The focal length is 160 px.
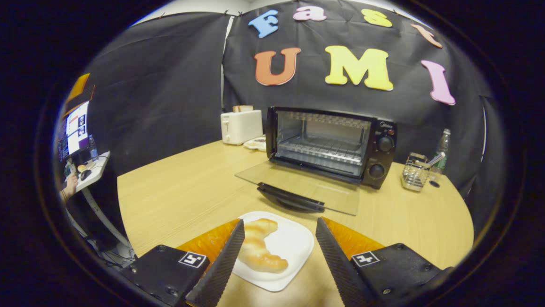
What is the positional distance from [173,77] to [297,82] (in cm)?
86.1

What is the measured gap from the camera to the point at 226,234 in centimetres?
10.5

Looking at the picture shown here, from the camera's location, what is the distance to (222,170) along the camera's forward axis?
0.45 m

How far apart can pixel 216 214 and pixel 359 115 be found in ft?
1.33

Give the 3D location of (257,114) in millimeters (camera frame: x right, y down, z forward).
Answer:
(-80, -233, 762)

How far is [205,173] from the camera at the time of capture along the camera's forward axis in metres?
0.44

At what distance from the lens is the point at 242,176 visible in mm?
417

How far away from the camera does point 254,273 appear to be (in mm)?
134

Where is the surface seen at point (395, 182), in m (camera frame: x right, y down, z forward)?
(0.400, 0.098, 0.365)

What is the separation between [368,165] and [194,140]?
1072 millimetres

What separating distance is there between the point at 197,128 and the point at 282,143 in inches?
30.66

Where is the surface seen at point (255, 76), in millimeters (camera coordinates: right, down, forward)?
(-119, -581, 886)

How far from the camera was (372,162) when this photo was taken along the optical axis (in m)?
0.32

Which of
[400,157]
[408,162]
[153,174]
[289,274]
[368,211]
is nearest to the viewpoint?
[289,274]

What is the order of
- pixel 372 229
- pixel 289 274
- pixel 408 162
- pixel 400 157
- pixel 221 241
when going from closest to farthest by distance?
pixel 221 241 → pixel 289 274 → pixel 372 229 → pixel 408 162 → pixel 400 157

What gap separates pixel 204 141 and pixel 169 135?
0.28 meters

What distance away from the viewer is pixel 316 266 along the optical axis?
146mm

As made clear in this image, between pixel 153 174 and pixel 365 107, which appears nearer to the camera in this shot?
pixel 153 174

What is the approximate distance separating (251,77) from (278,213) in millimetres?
960

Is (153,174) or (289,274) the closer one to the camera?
(289,274)

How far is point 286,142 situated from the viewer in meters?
0.52

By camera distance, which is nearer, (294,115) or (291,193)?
(291,193)

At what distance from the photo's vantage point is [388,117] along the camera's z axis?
0.57 metres
